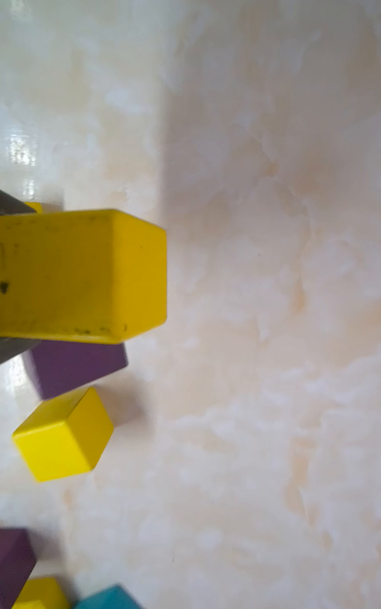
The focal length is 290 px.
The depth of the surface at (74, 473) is 15.1 cm.
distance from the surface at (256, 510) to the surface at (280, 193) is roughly 17.7 cm
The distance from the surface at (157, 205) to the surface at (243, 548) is 20.7 cm.
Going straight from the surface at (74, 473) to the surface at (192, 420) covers 6.0 cm.
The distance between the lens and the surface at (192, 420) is 16.9 cm.
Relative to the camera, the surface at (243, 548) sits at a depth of 19.4 cm.
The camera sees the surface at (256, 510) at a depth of 18.4 cm.
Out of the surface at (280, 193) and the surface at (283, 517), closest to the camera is the surface at (280, 193).
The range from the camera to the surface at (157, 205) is 13.4 cm.
